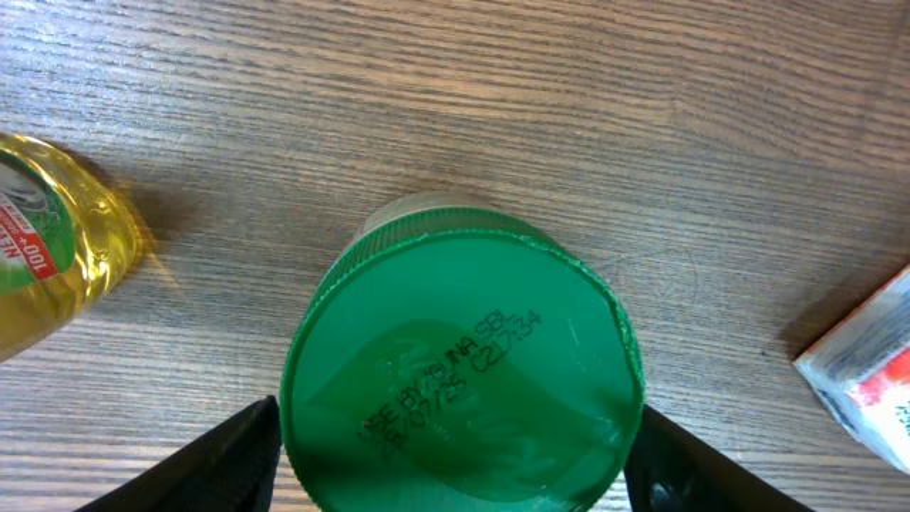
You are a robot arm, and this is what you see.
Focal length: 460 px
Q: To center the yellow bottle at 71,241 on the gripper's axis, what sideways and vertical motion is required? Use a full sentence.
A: To center the yellow bottle at 71,241 on the tool axis, the gripper moves 10.2 cm left and 2.4 cm up.
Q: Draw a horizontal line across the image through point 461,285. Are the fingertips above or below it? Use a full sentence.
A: The fingertips appear below point 461,285 in the image.
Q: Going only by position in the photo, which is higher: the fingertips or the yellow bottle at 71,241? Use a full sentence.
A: The yellow bottle at 71,241 is higher in the photo.
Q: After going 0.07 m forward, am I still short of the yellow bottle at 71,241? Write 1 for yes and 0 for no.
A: 0
